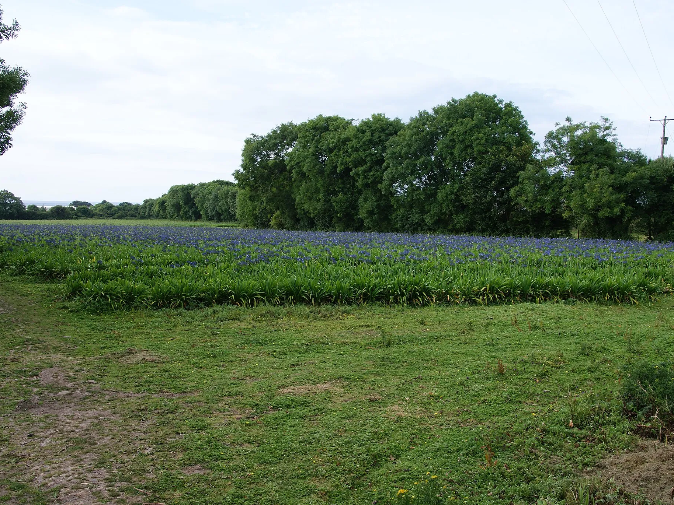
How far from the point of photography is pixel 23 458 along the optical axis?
122 inches

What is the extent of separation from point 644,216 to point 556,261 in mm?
14838

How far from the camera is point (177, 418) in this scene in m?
3.77

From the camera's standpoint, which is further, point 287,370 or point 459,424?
point 287,370

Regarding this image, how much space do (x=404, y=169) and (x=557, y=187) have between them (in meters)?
9.70

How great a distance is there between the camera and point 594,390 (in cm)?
403

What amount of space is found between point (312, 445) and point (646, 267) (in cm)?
1108

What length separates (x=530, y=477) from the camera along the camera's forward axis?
279cm

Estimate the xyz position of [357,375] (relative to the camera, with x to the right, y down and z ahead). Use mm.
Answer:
(216, 1294, 4763)

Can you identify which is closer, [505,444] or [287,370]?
[505,444]

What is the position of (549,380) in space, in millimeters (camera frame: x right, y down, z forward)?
(2078, 1248, 4396)

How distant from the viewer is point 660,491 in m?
2.45

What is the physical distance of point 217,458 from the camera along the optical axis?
10.3ft

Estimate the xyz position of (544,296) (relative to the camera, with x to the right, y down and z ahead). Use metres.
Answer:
(4.13, 0.88, 8.98)

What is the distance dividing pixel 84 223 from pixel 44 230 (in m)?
25.4

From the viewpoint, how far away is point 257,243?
15.7 meters

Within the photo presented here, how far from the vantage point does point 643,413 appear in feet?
10.9

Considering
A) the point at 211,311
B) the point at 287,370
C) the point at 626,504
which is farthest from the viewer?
the point at 211,311

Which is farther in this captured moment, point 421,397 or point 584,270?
point 584,270

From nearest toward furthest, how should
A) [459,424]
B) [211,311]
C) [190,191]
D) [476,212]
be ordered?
[459,424], [211,311], [476,212], [190,191]

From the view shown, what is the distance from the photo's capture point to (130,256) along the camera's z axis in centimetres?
1187

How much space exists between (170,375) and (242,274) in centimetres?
475

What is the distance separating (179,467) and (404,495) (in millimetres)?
1490
